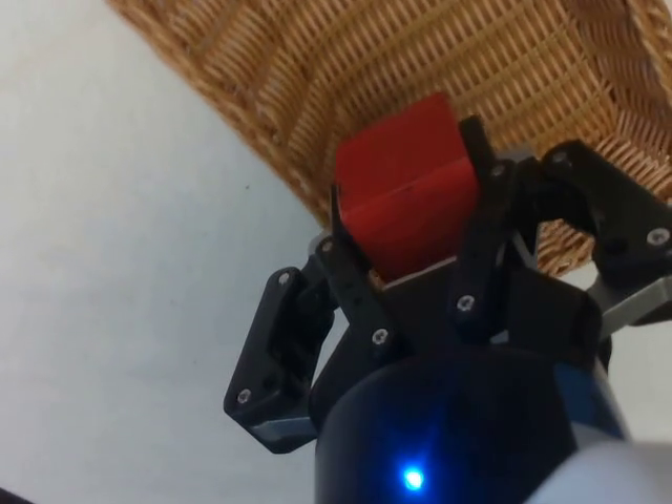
depth at the spot at <353, 79>: 34.5 centimetres
measured distance the spot at <353, 79> to the spot at <141, 170>: 14.6 centimetres
3D dist the spot at <30, 252> to the spot at <422, 19>: 30.1 centimetres
the spot at <422, 19> camera distance: 32.4 centimetres
the spot at <30, 252> range from camera: 44.0 centimetres
distance camera to the spot at <297, 108>: 33.2 centimetres
depth reading for the spot at <141, 170>: 39.7 centimetres
